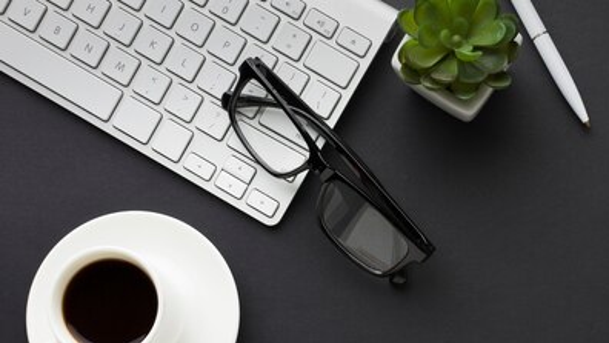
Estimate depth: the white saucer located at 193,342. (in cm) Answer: 89.4 cm
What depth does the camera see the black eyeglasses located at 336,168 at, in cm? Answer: 90.3 cm
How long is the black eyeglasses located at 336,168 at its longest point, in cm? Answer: 13.1 cm
